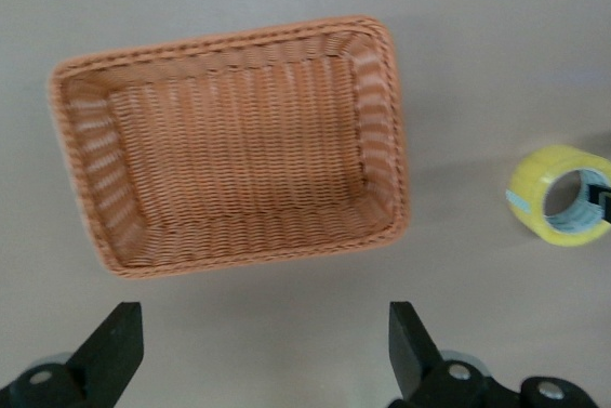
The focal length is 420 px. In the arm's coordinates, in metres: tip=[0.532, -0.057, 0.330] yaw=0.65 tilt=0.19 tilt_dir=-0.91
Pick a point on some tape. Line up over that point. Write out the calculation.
Tape: pixel (533, 200)
Where the gripper would land: (283, 127)
Error right in the image ~ 0.282 m
Error up in the image ~ -0.081 m
Image right, in the arm's axes = (cos(yaw), sin(yaw)) = (cos(0.65), sin(0.65)) = (0.796, 0.605)
Image up, in the arm's axes = (-sin(yaw), cos(yaw)) = (-0.605, 0.796)
Move = error right * image right + error up * image up = 0.282 * (0.796, 0.605) + (-0.081) * (-0.605, 0.796) = (0.273, 0.106) m
Goal = tip + move = (0.532, -0.057) + (0.273, 0.106) = (0.805, 0.049) m
Distance to move = sqrt(0.273**2 + 0.106**2) = 0.293 m
Lined up before the move (within 0.02 m)? 0.293 >= 0.02, so no
